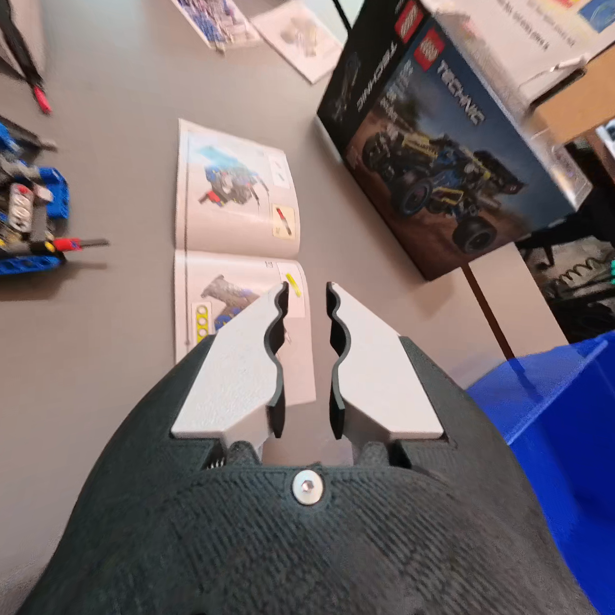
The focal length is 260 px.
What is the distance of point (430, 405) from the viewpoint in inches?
2.72

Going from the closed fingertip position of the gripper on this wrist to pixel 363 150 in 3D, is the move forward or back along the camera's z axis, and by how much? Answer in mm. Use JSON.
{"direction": "forward", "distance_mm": 144}

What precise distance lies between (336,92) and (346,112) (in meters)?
0.026

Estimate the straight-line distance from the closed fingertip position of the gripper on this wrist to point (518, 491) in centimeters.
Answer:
12.1

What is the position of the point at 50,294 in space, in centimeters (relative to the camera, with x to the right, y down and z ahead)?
(-16.4, -0.8, 16.5)

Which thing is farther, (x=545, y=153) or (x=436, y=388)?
(x=545, y=153)

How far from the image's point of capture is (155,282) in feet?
0.633

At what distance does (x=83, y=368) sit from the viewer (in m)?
0.160

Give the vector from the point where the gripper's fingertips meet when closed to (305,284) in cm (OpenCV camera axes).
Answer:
(-0.2, -0.6, 7.5)

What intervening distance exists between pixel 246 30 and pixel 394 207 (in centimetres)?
29.3

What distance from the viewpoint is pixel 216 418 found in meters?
0.066

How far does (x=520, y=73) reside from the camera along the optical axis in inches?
10.20

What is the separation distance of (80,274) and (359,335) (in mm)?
194

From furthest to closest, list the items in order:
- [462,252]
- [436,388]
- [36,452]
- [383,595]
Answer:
[462,252] → [36,452] → [436,388] → [383,595]

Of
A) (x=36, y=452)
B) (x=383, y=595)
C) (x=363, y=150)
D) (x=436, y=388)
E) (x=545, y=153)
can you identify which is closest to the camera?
(x=383, y=595)

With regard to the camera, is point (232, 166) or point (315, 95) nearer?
point (232, 166)

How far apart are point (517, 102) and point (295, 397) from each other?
0.308 m

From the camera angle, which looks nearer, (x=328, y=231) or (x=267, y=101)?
(x=328, y=231)

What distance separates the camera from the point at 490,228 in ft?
0.797

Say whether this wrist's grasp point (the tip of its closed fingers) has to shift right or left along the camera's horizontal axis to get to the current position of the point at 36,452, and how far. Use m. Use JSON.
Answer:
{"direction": "left", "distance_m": 0.148}

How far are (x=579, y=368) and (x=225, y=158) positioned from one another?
35.0cm

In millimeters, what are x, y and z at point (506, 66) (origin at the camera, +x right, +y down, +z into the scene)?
(204, -247, 264)

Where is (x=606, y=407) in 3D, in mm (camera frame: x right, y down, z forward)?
(314, 105, 271)

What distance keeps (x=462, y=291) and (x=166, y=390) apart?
0.370 m

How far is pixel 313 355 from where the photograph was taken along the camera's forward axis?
0.749 ft

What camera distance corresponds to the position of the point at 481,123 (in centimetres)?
21.2

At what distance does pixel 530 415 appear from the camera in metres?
0.164
